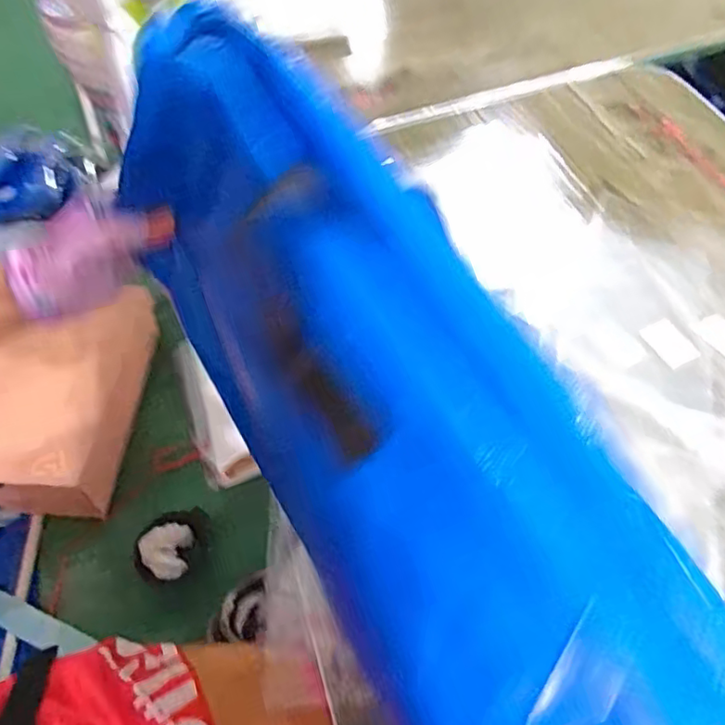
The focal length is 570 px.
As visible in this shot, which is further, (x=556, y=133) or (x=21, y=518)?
(x=21, y=518)

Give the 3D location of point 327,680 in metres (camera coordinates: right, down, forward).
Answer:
(-0.023, 0.207, 0.375)

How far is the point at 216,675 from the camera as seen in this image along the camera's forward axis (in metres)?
0.46

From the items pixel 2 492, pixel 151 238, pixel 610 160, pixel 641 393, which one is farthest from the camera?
pixel 2 492

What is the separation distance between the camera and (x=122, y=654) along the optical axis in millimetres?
477

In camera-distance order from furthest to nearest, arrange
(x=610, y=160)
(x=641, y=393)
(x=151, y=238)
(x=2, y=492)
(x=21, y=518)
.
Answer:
(x=21, y=518) → (x=2, y=492) → (x=610, y=160) → (x=641, y=393) → (x=151, y=238)

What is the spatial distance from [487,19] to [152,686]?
2.940 ft

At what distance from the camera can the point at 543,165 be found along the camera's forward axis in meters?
0.62

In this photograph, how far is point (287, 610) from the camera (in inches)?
16.06

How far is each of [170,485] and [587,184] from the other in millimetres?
772

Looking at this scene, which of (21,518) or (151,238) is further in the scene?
(21,518)

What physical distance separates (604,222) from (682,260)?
84mm

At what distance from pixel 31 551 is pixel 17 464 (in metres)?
0.17

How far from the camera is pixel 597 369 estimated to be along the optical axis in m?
0.50

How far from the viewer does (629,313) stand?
520 millimetres

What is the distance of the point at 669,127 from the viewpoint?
683 millimetres

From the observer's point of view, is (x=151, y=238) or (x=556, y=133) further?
(x=556, y=133)

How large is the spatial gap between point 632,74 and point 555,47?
106mm

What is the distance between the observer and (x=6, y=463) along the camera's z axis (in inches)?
33.45

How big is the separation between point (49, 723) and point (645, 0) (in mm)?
1065

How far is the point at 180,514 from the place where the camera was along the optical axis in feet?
3.02

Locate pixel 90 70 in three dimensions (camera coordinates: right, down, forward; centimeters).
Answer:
(-51.5, -55.1, 108.6)

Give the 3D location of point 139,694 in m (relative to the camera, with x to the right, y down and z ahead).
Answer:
(-0.159, 0.237, 0.410)
